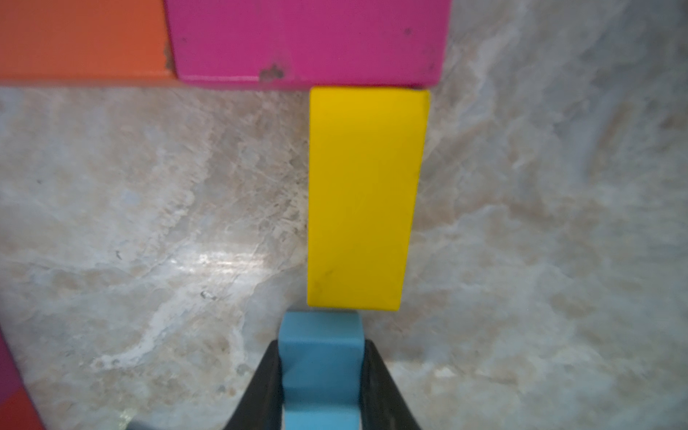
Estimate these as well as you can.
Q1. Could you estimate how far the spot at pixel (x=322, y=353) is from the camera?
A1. Looks like 81 millimetres.

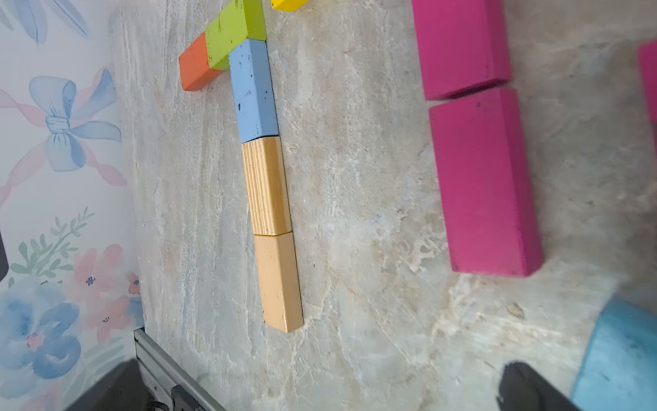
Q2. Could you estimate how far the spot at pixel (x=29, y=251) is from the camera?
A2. Looks like 558 millimetres.

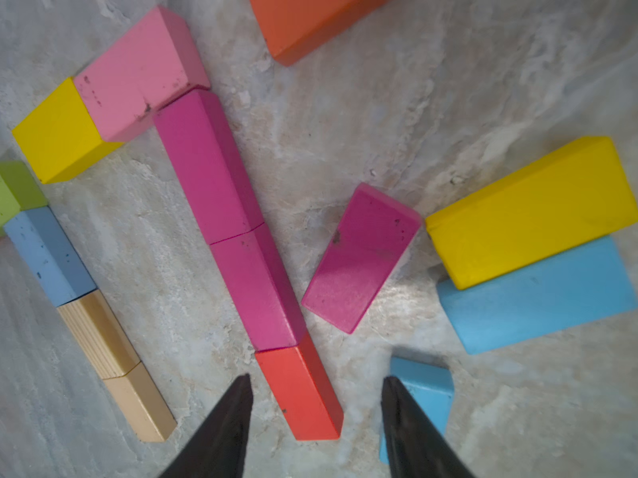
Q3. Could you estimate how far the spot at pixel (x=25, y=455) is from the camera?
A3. Looks like 339 millimetres.

